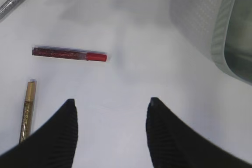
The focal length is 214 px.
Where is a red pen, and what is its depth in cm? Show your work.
Position in the image: (69, 54)
Edges: (32, 50), (107, 57)
Size in the image = √((107 - 32)² + (57 - 50)²) = 75 px
Real size ≈ 12.9 cm
Depth = focal length × real size / size in the image = 214 × 12.9 / 75 = 36.8 cm
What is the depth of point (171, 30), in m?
0.343
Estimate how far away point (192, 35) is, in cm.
33.8
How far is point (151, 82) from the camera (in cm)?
34.6
